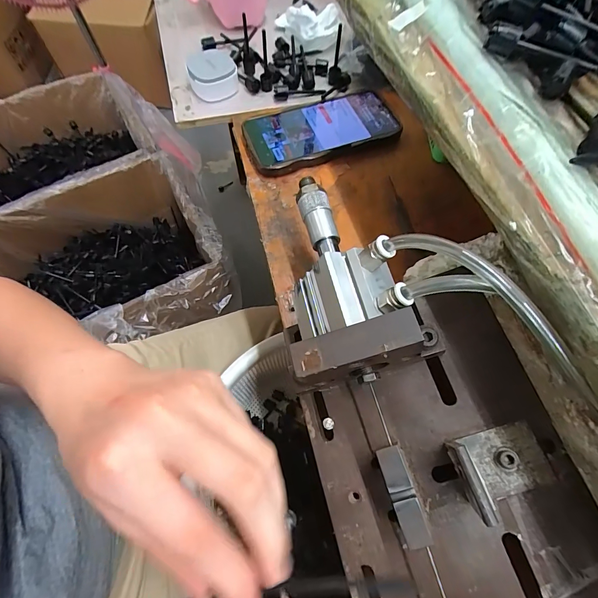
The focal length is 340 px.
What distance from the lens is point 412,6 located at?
23.5cm

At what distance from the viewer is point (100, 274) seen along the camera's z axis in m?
0.714

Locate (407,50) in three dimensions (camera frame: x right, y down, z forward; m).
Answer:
(0.074, -0.168, 0.232)

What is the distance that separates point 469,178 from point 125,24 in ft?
4.704

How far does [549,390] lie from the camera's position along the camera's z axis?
0.223 metres

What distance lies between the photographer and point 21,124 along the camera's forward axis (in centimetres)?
82.9

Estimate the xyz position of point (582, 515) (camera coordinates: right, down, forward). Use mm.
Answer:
(155, 119, 187)

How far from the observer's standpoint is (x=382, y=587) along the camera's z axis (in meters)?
0.202

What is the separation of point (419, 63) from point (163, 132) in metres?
0.868

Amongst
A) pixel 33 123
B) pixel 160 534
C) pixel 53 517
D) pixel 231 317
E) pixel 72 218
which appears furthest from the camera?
pixel 33 123

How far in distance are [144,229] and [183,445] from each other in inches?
31.26

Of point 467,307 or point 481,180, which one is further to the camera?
point 467,307

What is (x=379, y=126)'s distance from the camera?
37.6 centimetres

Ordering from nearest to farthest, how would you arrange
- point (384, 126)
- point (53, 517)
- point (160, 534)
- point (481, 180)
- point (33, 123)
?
point (160, 534), point (481, 180), point (53, 517), point (384, 126), point (33, 123)

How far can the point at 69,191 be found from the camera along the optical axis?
0.676 m

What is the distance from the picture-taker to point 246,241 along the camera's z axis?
1.048 m

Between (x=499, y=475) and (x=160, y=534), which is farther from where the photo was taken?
(x=499, y=475)

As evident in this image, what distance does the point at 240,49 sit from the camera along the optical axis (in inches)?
16.99

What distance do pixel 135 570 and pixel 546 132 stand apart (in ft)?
1.531

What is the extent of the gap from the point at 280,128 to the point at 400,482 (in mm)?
345

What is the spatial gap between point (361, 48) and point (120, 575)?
597 mm

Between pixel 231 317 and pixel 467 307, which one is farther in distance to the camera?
pixel 231 317

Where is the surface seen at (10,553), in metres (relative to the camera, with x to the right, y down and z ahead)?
(-0.199, 0.176, 0.236)
